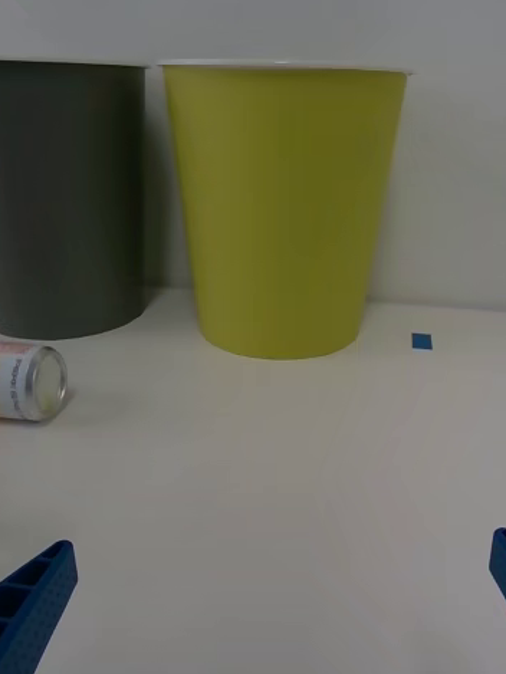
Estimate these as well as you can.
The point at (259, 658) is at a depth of 22.9cm.
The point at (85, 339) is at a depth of 53.9cm.
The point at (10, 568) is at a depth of 27.7cm.
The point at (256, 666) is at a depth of 22.5cm.
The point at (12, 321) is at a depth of 53.7cm.
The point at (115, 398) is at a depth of 43.6cm.
